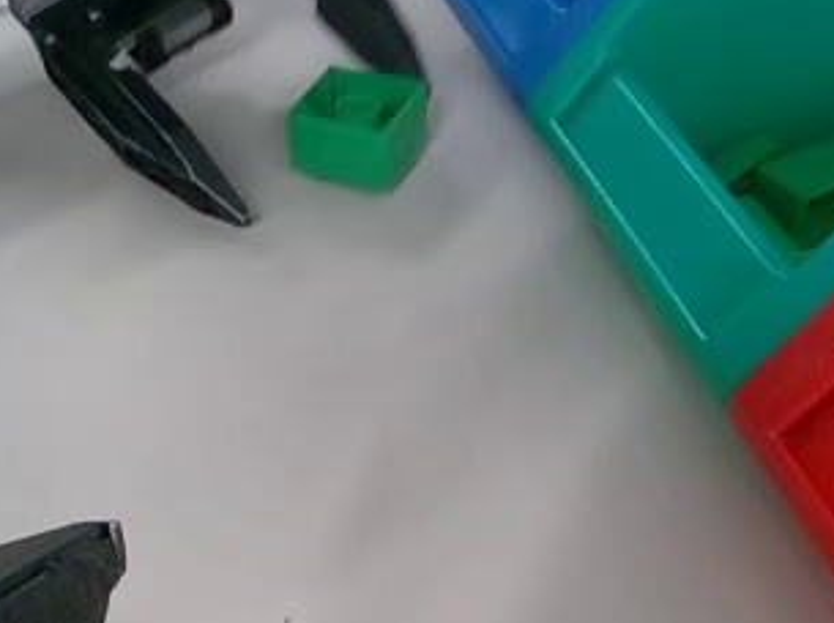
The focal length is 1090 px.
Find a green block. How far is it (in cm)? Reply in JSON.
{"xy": [359, 127], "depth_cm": 29.8}
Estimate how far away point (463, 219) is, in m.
0.31
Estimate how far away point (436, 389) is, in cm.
26.4
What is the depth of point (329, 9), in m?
0.34
